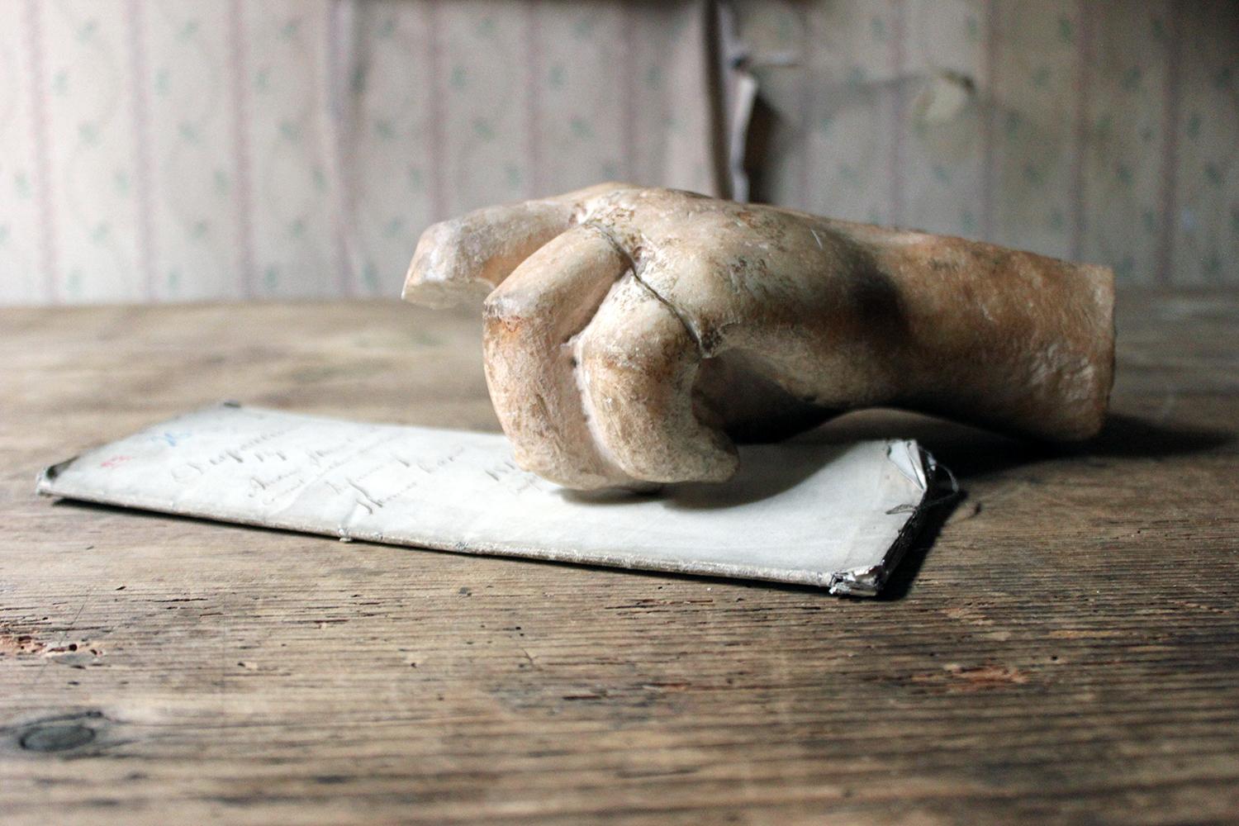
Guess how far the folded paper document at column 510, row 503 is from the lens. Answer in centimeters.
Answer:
43 cm.
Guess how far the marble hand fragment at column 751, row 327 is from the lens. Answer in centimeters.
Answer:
42 cm.
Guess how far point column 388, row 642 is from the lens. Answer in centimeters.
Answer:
36 cm.
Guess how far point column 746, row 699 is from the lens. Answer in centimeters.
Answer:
34 cm.
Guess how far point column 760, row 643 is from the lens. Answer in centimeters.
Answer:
36 cm.
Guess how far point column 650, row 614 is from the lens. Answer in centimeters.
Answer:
37 cm.
